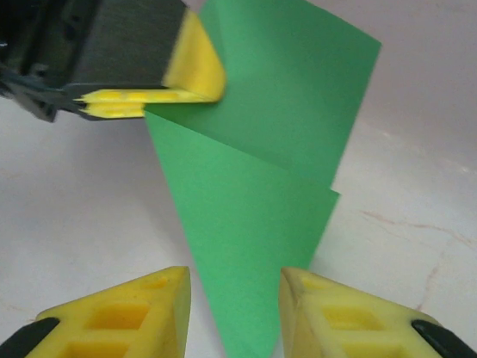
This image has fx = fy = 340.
The sideways and vertical offset from the gripper's axis to the sheet seen at (275, 120) is 2.2 centimetres to the right and 1.0 centimetres up.
